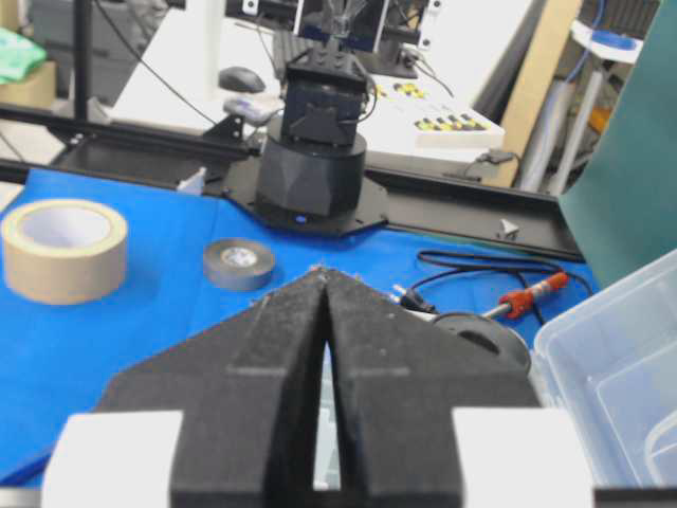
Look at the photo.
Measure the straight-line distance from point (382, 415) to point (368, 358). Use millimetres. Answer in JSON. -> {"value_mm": 11}
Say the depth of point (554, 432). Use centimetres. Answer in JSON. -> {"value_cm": 7.8}
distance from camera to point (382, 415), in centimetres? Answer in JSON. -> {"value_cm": 8.0}
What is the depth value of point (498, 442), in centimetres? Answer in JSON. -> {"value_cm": 7.8}
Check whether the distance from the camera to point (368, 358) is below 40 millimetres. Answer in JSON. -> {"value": false}
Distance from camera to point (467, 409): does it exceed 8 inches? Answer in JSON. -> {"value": false}
